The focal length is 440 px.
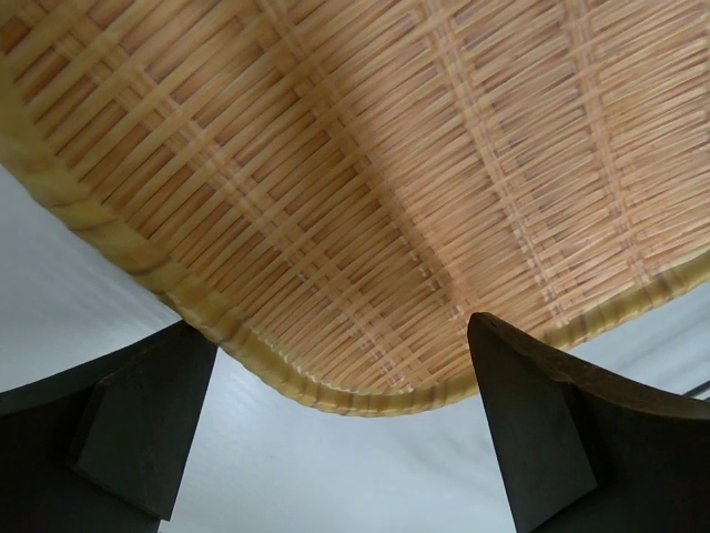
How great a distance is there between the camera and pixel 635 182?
0.451ft

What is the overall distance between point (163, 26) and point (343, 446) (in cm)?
19.3

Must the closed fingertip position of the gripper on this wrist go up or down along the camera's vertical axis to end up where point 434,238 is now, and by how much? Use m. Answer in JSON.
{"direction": "up", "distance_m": 0.027}

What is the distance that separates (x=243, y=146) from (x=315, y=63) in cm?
2.6

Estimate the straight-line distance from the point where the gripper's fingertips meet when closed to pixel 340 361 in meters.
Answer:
0.02

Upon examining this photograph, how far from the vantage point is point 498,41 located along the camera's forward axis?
10.5 centimetres

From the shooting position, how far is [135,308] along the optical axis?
14.2 cm

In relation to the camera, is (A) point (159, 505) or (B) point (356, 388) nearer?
(A) point (159, 505)

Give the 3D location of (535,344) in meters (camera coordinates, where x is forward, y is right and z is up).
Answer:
(0.108, 0.044, -0.018)

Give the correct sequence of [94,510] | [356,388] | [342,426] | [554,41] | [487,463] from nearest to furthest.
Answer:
[94,510], [554,41], [356,388], [342,426], [487,463]

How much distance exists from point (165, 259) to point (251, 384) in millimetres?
78

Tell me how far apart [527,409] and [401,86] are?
0.08m

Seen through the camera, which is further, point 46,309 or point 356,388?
point 356,388

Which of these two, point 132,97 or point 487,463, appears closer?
point 132,97

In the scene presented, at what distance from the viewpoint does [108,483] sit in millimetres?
86

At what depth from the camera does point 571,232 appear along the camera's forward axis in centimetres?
14.6

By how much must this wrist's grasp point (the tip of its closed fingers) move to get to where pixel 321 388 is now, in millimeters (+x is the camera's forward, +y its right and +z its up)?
(12, -8, -26)

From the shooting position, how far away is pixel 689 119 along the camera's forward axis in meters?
0.12

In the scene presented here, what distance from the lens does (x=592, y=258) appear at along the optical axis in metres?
0.15

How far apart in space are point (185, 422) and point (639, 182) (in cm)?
15.8

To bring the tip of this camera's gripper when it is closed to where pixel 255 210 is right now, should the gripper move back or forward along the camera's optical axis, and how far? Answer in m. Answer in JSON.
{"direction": "back", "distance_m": 0.032}

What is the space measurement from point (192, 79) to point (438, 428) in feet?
0.64

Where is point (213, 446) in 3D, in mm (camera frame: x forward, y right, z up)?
(198, -66, -80)

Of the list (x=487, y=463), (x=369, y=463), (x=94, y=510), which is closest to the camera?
(x=94, y=510)

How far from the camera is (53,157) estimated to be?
3.77 inches

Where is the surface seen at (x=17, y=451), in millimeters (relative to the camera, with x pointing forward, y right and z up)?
(64, -51, -27)

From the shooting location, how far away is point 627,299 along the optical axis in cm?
16.0
